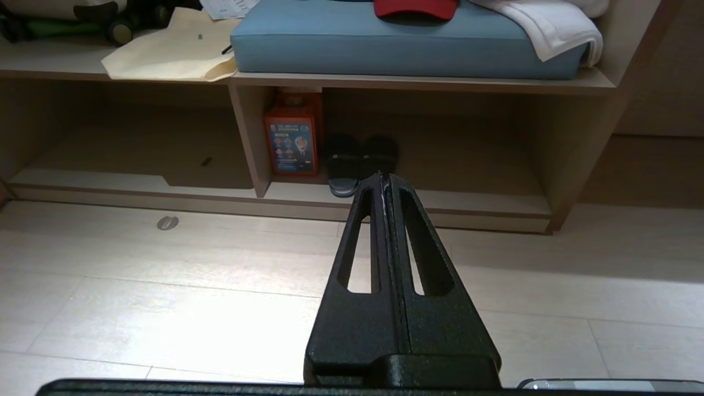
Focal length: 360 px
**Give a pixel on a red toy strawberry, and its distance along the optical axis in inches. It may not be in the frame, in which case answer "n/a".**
n/a

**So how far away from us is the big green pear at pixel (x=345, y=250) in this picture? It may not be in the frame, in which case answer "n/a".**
n/a

**Find a shelf and give the pixel. It may not be in the frame, in which case answer "n/a".**
(x=469, y=199)

**Looking at this photo, what's the depth of the spot at pixel (x=620, y=301)?**
33 inches

